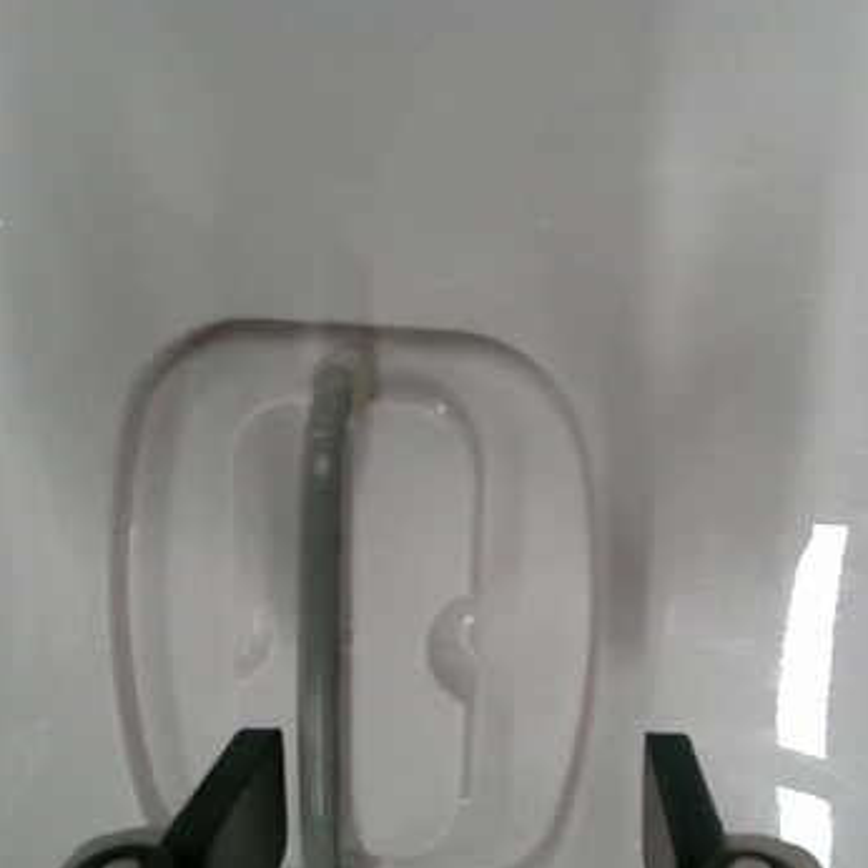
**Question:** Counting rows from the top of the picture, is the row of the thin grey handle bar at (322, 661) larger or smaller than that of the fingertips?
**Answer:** smaller

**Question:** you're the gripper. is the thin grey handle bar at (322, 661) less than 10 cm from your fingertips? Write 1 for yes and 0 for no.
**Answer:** 1

